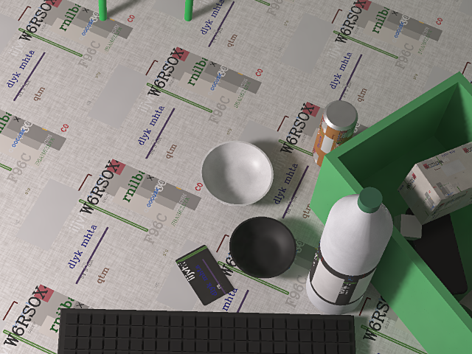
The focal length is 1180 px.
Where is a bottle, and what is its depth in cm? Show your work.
Location: (349, 251)
Edges: (321, 237), (378, 263)
Apparent size = √((378 - 321)² + (263 - 237)²) = 63 px
True size ≈ 8.6 cm
Depth = focal length · true size / apparent size = 1180 · 8.6 / 63 = 161.1 cm
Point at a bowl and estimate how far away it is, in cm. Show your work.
Location: (262, 247)
Edges: (229, 247), (296, 247)
Apparent size = 296 - 229 = 67 px
True size ≈ 10.1 cm
Depth = focal length · true size / apparent size = 1180 · 10.1 / 67 = 177.9 cm
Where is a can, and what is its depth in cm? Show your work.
Location: (334, 128)
Edges: (319, 129), (350, 138)
Apparent size = √((350 - 319)² + (138 - 129)²) = 32 px
True size ≈ 4.9 cm
Depth = focal length · true size / apparent size = 1180 · 4.9 / 32 = 180.7 cm
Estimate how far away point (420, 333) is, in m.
1.743
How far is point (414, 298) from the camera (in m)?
1.695
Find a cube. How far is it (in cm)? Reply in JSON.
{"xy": [408, 226], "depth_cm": 175.1}
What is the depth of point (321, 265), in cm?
166.6
